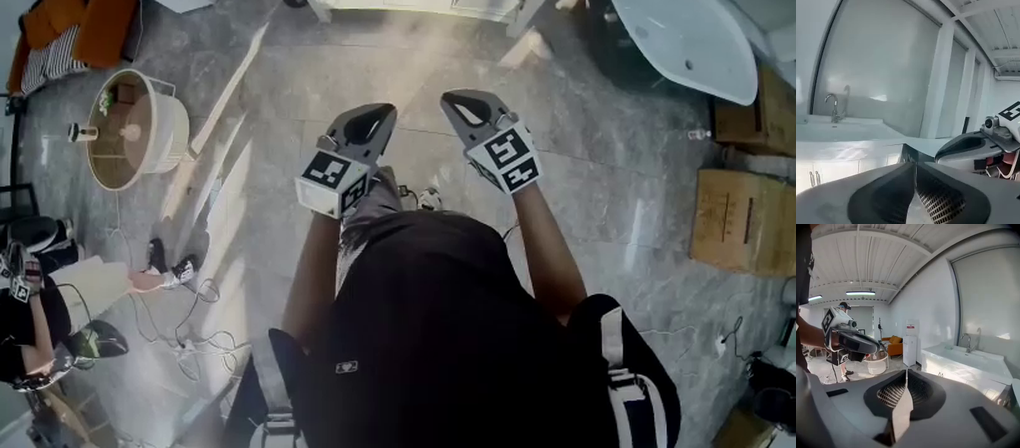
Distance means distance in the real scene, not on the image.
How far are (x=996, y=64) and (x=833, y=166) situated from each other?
4.478 metres

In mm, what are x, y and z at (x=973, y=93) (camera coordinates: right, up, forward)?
(1794, 513, 2858)

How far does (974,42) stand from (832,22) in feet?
9.182

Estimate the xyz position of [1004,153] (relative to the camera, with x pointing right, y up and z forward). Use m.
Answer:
(0.157, -0.071, 0.149)

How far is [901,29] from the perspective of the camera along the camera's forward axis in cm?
135.2

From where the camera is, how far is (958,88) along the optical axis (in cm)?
238.0

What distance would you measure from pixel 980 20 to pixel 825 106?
116.29 inches

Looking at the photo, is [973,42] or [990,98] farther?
[990,98]

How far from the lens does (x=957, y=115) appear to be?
2.474 metres

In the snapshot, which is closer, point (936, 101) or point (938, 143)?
point (938, 143)

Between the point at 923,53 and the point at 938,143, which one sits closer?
the point at 938,143

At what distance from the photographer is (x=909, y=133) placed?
1759mm

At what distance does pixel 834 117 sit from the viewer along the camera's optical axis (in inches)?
36.73

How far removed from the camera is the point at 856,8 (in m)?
0.970

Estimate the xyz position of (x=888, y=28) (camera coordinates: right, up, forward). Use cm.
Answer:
(-26.0, 106.3, 124.9)

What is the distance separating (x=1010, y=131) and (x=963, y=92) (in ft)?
8.358

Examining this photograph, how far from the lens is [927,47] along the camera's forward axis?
5.545ft

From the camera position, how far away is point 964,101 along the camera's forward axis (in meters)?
2.398

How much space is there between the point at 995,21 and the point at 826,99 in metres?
2.970

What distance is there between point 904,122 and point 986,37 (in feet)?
9.040

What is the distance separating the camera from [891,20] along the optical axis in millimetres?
1240

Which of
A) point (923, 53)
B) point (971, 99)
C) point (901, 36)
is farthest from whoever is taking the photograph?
point (971, 99)

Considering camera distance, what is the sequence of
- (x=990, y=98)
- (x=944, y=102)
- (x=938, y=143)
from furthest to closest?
1. (x=990, y=98)
2. (x=944, y=102)
3. (x=938, y=143)
